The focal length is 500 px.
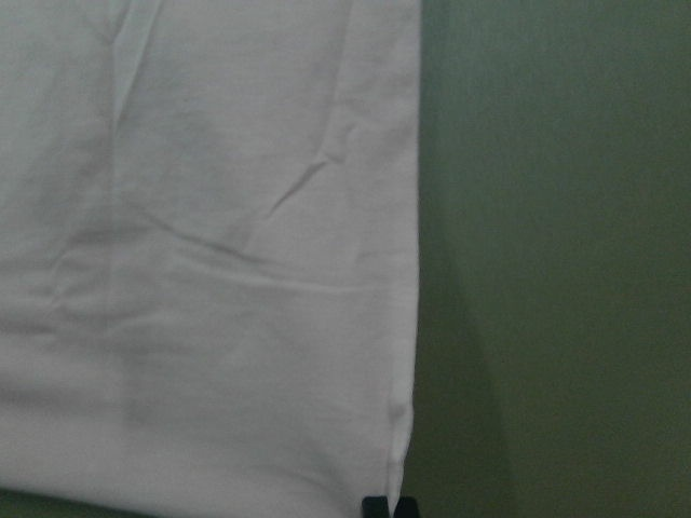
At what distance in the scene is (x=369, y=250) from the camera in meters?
0.172

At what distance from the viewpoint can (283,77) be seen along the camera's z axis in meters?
0.175

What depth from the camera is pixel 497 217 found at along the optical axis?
0.168 meters

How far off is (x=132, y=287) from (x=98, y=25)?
9.6 cm

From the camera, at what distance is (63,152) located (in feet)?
0.595

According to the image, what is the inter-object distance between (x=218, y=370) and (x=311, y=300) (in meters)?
0.042

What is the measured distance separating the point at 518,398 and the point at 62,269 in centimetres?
16.7

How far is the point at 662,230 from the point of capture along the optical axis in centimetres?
16.4

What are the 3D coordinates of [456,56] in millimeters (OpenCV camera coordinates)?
(37, -68, 170)

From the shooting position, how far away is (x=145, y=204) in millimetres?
179

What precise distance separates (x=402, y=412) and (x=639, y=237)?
0.321 feet

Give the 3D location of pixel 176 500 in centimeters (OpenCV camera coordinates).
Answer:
(-6.0, 8.6, 17.6)

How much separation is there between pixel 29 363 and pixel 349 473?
0.121m

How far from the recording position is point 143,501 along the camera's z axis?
177 millimetres

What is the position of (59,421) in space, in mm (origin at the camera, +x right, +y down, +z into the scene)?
(-104, 59, 180)

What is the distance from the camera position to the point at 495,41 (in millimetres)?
169

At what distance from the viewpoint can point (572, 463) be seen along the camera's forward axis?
0.165 m

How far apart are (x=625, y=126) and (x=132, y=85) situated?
17.2cm
